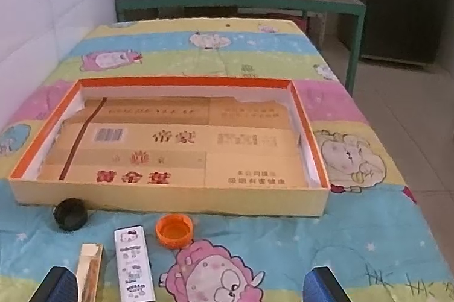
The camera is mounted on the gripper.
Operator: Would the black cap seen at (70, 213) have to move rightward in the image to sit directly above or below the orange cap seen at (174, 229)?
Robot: Yes
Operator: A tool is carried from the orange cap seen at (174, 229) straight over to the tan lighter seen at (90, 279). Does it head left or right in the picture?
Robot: Left
